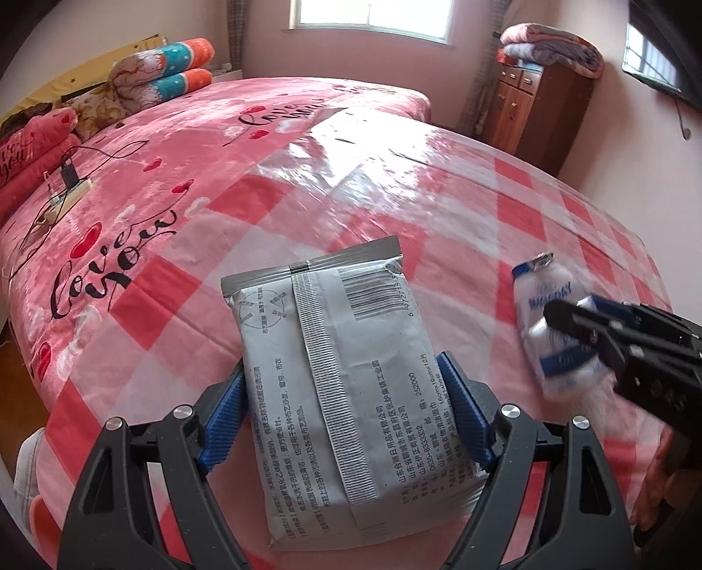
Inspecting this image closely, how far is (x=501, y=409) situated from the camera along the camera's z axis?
6.9 cm

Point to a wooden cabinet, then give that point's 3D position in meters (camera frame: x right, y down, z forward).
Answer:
(539, 110), at (0.946, -0.861, 0.841)

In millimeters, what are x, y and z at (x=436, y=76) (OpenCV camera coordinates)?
(756, -1773, 1659)

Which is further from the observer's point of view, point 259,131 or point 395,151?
point 259,131

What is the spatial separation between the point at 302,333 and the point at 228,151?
529mm

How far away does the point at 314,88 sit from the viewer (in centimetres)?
95.0

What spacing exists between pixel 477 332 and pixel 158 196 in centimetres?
51.8

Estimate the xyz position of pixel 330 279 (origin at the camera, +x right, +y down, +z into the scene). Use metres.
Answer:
(-0.008, -0.003, 0.122)

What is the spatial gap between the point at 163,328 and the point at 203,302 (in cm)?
3.0

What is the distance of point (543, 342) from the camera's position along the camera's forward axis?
116 mm

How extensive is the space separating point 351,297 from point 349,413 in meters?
0.049

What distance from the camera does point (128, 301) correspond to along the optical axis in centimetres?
13.3

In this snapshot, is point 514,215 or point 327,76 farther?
point 327,76

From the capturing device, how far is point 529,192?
0.254 meters

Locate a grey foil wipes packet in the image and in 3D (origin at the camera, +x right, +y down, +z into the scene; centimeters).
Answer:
(346, 386), at (0.0, 3.7, 9.3)

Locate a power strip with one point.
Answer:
(66, 193)

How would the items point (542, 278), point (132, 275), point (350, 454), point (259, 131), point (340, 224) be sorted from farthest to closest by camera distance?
1. point (259, 131)
2. point (132, 275)
3. point (340, 224)
4. point (542, 278)
5. point (350, 454)

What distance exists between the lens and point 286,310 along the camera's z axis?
0.372 feet

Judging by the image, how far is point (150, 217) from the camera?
0.342 metres

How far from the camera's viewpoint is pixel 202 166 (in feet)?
1.436
